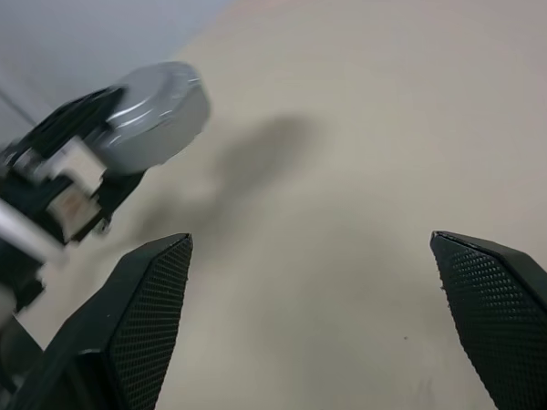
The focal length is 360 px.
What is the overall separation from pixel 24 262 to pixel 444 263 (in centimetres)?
20.5

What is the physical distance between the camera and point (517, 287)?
2.62 inches

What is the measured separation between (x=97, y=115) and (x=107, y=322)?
18.5cm

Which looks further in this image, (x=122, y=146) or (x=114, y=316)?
(x=122, y=146)

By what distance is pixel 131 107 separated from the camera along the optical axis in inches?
8.36

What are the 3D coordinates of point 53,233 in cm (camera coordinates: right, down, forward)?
(-12.3, 1.6, 19.9)

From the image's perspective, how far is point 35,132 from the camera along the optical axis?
202mm

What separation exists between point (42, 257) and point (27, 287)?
0.74 inches

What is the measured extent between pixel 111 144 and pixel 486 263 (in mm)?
203

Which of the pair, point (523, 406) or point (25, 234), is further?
point (25, 234)

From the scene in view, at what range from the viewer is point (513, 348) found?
67 millimetres

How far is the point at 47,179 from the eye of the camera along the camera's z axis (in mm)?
197

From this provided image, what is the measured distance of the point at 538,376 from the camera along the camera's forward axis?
0.202 ft

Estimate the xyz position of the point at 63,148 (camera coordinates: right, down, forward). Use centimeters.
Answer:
(-11.8, -3.2, 20.0)

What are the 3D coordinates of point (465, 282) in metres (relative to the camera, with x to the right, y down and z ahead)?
(0.046, 0.018, 0.085)

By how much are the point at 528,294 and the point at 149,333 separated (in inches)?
2.78

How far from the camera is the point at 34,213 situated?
188 mm

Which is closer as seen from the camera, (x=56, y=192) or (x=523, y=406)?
(x=523, y=406)

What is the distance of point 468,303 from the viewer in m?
0.08

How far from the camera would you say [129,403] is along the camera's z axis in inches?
2.42

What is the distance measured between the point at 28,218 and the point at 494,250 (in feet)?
0.68
